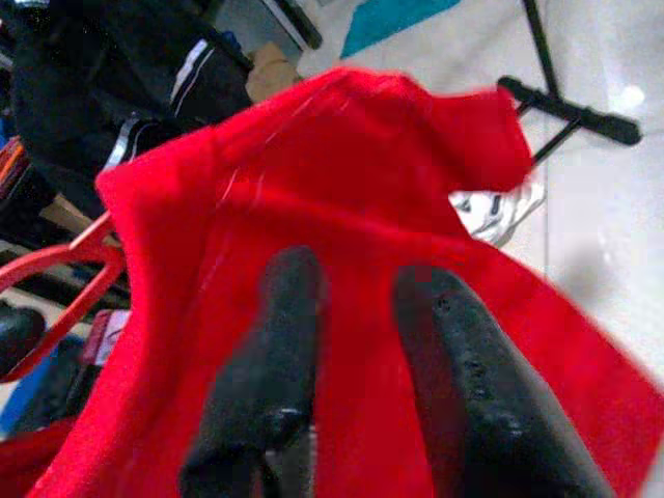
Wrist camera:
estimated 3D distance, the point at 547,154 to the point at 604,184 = 138 mm.
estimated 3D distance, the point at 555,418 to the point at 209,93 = 709 mm.
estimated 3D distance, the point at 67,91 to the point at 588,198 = 914 mm.
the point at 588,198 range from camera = 839 mm.
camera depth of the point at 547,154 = 924 mm.
